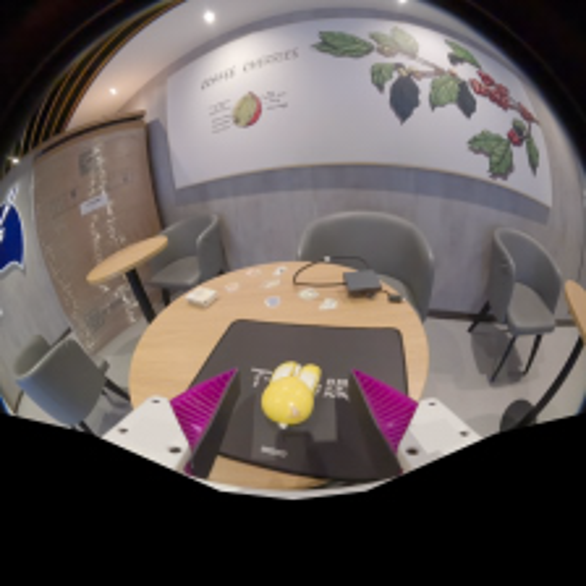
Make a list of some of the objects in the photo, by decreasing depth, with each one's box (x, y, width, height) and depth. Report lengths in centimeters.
gray chair: [146, 215, 82, 88], 187.1 cm
gray chair: [298, 212, 136, 107], 109.1 cm
round wooden table: [86, 235, 81, 87], 94.0 cm
white sticker: [264, 296, 16, 13], 47.1 cm
white sticker: [319, 298, 18, 13], 44.6 cm
round wooden table: [128, 262, 301, 227], 37.0 cm
yellow plush toy: [262, 361, 60, 65], 22.8 cm
black mat: [194, 319, 214, 162], 20.8 cm

